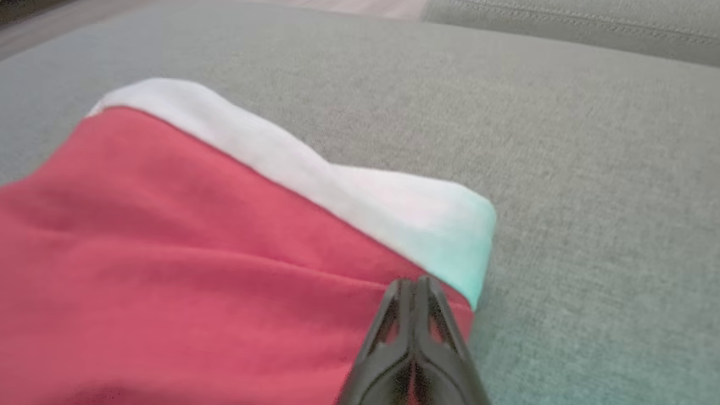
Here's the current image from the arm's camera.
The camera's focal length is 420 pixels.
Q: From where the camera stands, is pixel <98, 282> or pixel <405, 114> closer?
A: pixel <98, 282>
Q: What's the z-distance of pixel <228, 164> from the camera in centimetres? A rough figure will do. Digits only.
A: 12
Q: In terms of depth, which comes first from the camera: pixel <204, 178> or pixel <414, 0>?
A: pixel <204, 178>
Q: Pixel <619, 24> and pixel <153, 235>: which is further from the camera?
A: pixel <619, 24>
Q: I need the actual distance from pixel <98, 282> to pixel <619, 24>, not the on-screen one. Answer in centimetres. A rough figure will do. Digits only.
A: 47
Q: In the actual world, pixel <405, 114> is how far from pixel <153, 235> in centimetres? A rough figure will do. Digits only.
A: 13
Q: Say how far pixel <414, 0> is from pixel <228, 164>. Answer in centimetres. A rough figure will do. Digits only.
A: 157
